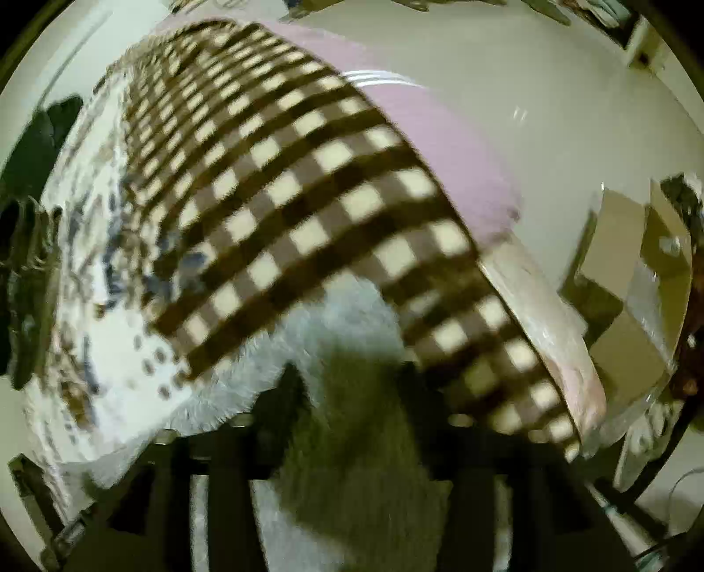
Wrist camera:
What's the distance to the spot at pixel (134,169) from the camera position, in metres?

0.182 m

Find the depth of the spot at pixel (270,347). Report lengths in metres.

0.137 m

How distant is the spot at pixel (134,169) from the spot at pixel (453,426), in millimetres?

319 mm

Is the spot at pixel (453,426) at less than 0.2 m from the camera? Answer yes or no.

Yes

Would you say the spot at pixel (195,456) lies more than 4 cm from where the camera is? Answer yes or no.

Yes

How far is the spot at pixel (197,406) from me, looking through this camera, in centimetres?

14.5 cm

